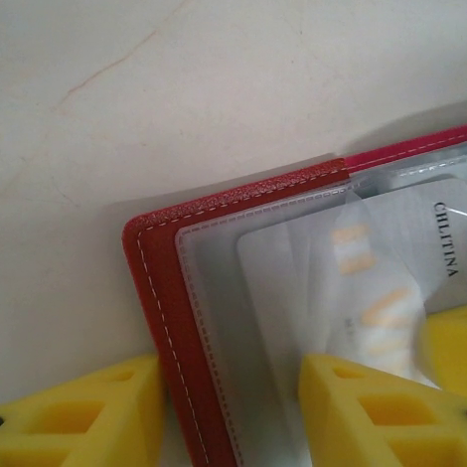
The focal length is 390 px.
Input: Is the gripper to the left of the white credit card seen at (449, 237) in the image?
A. No B. Yes
Output: B
Input: Is the gripper to the left of the card holder seen at (156, 288) in the image?
A. No B. Yes
Output: A
Input: Which direction along the image's vertical axis must the gripper shift to point at the white credit card seen at (449, 237)?
A. down B. up
Output: B
